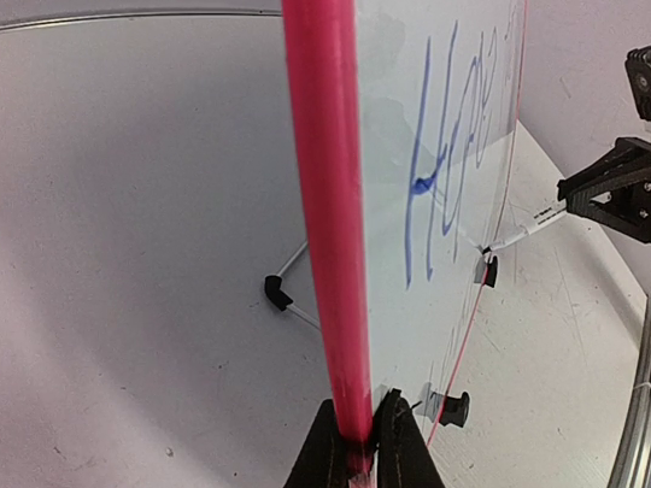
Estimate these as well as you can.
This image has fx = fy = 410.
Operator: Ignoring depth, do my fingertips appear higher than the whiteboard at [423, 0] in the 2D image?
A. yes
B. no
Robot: B.
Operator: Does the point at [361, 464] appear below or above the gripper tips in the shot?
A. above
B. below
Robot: B.
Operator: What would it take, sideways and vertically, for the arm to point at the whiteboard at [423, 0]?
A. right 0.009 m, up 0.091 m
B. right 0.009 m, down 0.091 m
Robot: A.
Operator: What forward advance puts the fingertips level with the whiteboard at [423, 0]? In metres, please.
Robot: 0.006 m.
